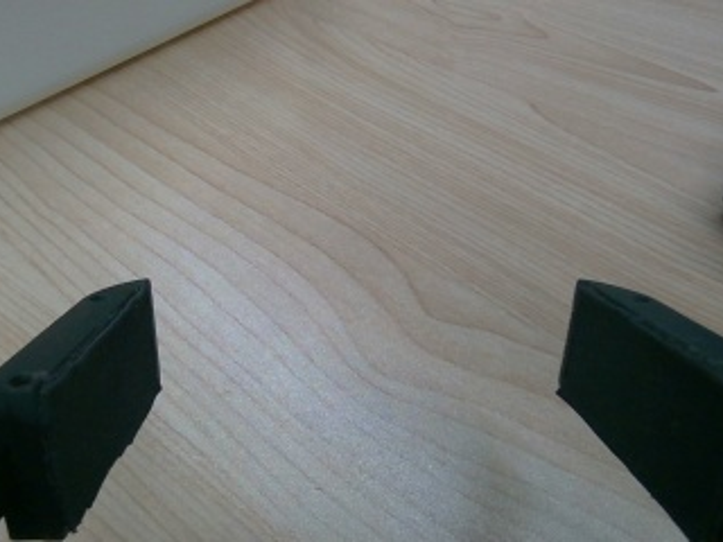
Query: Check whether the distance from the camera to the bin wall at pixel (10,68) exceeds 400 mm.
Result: nope
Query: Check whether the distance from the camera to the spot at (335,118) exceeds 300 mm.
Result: nope
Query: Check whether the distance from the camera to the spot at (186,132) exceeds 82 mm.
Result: yep
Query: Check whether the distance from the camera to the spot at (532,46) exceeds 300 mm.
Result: nope
